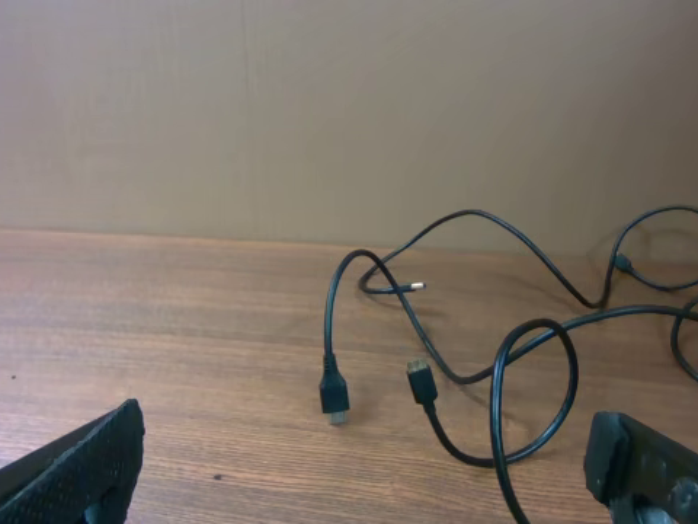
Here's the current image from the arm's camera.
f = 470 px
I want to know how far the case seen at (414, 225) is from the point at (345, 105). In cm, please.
Not in the image
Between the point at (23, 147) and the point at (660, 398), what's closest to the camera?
point at (660, 398)
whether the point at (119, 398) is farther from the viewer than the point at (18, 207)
No
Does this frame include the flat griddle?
No
